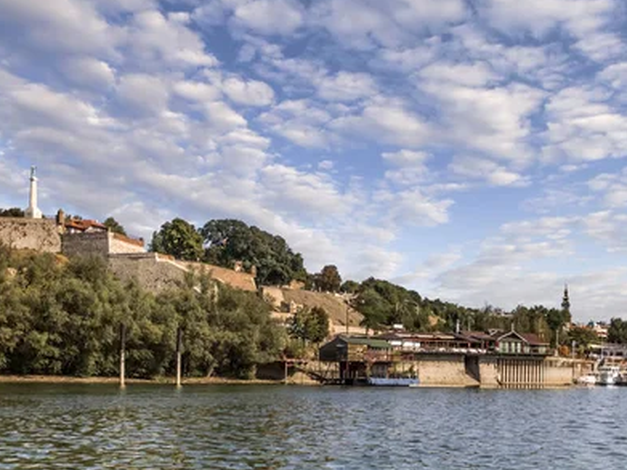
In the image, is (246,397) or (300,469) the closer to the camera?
(300,469)

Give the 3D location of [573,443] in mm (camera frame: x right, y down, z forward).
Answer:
(12074, 9694, 32077)

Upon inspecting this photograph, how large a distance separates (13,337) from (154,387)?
16.8m

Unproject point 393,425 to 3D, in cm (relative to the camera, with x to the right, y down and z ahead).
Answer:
(469, 1115, 4076)

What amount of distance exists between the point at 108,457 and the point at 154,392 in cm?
4669

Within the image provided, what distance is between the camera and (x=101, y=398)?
5701 cm

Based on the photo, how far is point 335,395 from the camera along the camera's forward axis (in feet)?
256

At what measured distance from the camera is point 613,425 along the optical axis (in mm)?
44088

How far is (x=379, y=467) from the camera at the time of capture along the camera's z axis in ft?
77.4

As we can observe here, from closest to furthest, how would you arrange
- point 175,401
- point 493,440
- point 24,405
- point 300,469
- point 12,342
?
point 300,469
point 493,440
point 24,405
point 175,401
point 12,342

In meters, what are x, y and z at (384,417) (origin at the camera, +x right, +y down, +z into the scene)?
(4.75, 12.27, 46.89)

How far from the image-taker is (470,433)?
3636 centimetres

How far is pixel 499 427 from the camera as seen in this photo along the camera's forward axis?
41.0 meters

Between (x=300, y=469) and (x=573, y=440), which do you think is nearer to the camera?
(x=300, y=469)

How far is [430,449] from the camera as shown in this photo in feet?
94.8

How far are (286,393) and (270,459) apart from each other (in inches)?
2061

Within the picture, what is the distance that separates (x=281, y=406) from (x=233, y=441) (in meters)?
25.2

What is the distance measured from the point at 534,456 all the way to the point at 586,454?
244 centimetres

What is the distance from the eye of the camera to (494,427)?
40892 mm

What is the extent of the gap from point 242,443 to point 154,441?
362 centimetres

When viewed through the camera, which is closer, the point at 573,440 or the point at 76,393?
the point at 573,440

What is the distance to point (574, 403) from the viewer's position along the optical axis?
7568 cm

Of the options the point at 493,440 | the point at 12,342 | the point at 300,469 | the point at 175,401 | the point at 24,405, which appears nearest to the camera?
the point at 300,469
